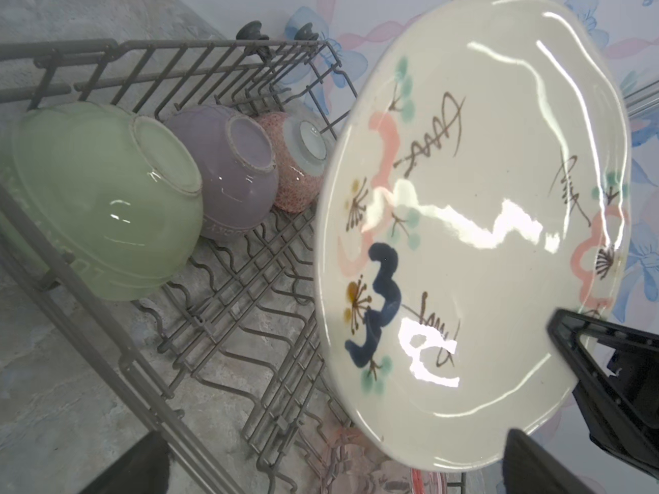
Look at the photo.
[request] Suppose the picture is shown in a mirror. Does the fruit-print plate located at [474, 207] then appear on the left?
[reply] yes
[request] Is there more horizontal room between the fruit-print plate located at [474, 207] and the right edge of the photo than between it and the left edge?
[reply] no
